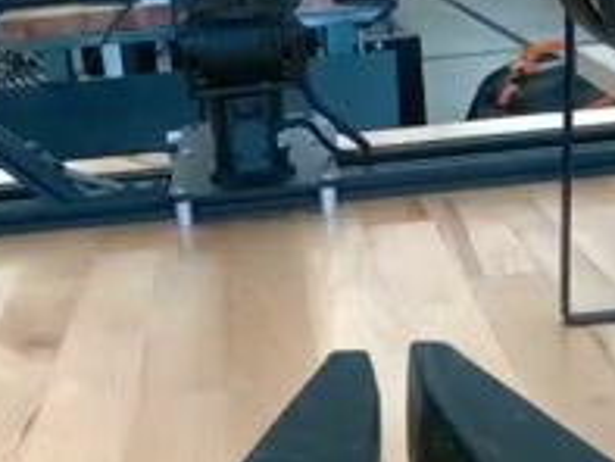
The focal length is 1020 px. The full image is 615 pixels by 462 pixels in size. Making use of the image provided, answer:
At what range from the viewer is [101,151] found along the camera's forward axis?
1996 millimetres

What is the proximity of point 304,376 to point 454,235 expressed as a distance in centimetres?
21.0

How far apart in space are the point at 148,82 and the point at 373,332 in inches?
59.26

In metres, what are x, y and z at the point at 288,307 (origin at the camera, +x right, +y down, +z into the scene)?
(-0.011, 0.045, 0.599)

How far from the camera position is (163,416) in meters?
0.491

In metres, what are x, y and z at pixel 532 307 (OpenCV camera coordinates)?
(0.125, 0.043, 0.574)

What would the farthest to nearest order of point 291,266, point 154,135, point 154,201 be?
1. point 154,135
2. point 154,201
3. point 291,266

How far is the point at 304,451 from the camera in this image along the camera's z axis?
8.0 centimetres

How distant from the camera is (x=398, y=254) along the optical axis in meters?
0.660

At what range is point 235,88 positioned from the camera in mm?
744

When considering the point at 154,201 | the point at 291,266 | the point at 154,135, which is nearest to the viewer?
the point at 291,266

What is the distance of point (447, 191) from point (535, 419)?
695 mm

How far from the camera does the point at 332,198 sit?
76.3cm

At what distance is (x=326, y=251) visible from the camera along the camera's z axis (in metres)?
0.677

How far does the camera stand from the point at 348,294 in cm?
60.7

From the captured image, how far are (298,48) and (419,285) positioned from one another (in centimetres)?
22.0

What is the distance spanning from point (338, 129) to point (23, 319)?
0.320 metres

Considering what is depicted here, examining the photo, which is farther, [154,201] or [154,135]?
[154,135]

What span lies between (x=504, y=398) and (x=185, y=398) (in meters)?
0.426

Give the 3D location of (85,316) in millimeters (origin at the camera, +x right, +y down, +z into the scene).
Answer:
(-133, 52, 607)

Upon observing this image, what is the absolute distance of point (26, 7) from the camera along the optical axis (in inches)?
84.59

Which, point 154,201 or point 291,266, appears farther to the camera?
point 154,201

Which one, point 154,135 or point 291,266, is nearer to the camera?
point 291,266
